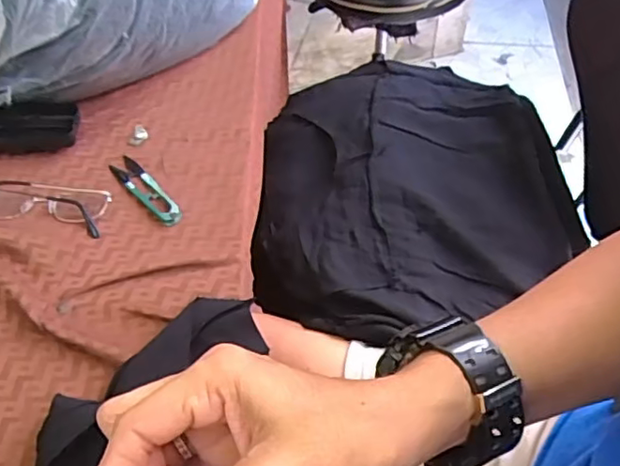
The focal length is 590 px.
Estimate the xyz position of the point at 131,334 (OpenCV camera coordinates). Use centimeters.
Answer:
(-13.6, 7.8, 44.0)

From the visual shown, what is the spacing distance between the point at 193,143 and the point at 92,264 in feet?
0.530

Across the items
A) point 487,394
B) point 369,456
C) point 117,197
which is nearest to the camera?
point 369,456

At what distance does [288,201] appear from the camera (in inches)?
27.12

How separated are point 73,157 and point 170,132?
3.85 inches

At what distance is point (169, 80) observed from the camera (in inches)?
25.16

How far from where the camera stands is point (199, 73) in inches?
25.31

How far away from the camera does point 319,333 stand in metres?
0.568

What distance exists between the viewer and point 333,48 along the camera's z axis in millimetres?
1560

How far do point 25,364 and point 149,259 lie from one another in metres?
0.123

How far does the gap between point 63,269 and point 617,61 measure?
0.593 m

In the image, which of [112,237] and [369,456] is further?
[112,237]

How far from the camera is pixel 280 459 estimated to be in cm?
21.4

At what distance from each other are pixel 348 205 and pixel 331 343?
0.532 ft

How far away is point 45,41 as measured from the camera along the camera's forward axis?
488 mm

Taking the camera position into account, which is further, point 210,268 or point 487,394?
point 210,268

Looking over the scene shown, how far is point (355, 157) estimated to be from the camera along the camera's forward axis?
688mm

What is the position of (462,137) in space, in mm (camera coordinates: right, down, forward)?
(178, -112, 706)

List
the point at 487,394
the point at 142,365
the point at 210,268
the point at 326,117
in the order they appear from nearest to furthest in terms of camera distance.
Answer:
the point at 487,394
the point at 142,365
the point at 210,268
the point at 326,117

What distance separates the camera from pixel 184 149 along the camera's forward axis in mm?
569

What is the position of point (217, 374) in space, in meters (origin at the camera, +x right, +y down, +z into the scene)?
(-0.036, 0.055, 0.228)

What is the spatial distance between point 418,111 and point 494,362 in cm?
51.9
